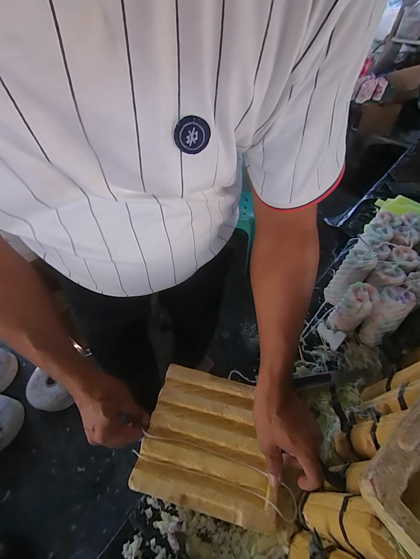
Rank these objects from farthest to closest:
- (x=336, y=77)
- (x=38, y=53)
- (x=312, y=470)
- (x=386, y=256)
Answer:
(x=386, y=256) > (x=312, y=470) > (x=336, y=77) > (x=38, y=53)

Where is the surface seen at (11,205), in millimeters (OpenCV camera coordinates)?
(-163, -61, 205)

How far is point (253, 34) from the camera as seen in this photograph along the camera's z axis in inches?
5.73

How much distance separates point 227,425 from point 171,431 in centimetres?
9.3

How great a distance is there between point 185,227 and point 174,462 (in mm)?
352

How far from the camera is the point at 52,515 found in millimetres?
940

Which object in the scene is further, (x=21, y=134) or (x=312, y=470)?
(x=312, y=470)

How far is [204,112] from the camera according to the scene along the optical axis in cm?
16.6

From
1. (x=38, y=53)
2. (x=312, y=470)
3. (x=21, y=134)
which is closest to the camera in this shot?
(x=38, y=53)

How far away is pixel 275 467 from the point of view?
347mm

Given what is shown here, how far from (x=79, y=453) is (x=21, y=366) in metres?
0.533

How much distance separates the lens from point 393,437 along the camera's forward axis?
0.222 meters

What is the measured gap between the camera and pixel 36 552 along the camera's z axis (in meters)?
0.874

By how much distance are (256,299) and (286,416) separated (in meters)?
0.165

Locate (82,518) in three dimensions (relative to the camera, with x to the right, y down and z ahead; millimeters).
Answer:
(-482, 903, 940)

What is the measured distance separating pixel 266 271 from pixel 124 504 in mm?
1035

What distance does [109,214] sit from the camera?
9.75 inches

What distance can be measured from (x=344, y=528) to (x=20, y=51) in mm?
430

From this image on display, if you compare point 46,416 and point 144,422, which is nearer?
point 144,422

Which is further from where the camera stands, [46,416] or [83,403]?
[46,416]

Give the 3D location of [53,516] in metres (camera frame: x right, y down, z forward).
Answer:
(-0.589, 0.893, 0.939)

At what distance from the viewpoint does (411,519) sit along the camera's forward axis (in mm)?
189

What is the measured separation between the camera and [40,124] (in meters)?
0.151
